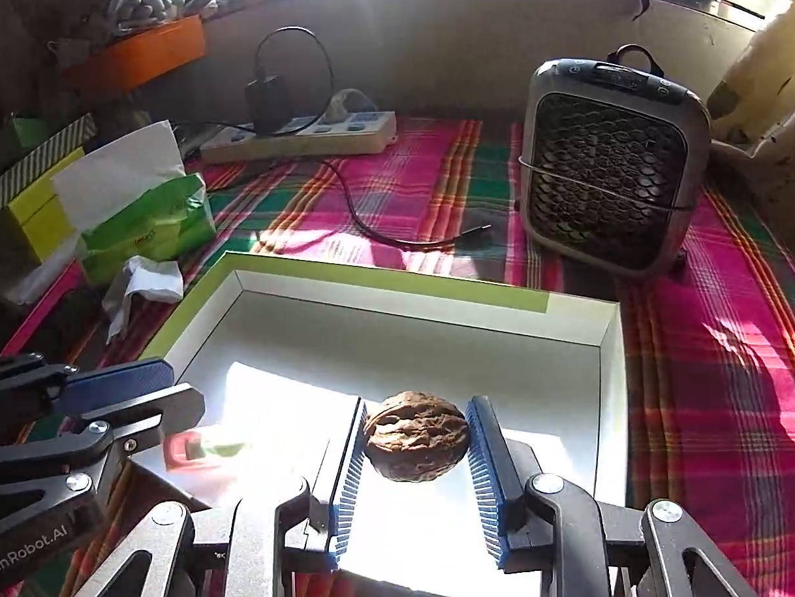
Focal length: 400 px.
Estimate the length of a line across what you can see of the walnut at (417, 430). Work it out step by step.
Physical size: about 2.6 cm
Edges: (417, 391), (417, 483)
Size in pixels = 483 - 391 = 92 px
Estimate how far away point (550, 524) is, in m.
0.069
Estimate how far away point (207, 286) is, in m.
0.233
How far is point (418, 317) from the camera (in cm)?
23.4
